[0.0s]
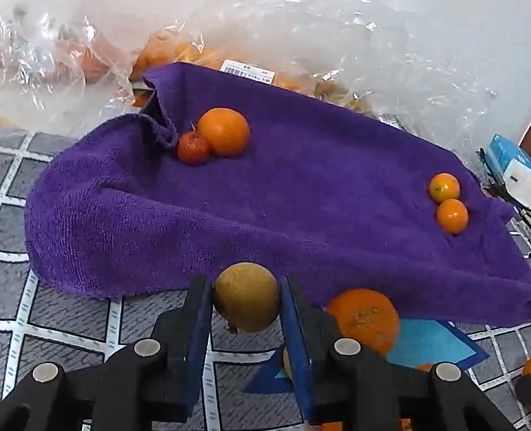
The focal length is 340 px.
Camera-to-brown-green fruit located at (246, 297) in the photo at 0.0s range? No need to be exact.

Roughly 113 mm.

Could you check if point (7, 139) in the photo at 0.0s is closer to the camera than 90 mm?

No.

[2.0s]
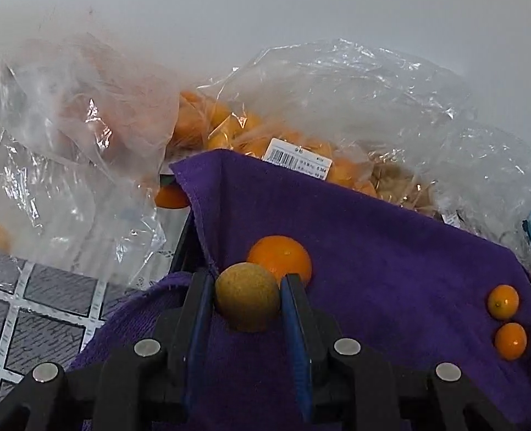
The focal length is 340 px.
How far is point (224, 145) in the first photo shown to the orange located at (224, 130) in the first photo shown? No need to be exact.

Roughly 11 mm.

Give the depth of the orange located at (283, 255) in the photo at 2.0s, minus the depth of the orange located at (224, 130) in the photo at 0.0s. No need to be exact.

-45 mm.

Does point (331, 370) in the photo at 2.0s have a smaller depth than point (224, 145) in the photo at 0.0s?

Yes.

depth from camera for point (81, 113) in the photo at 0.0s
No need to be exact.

Roughly 216 mm.

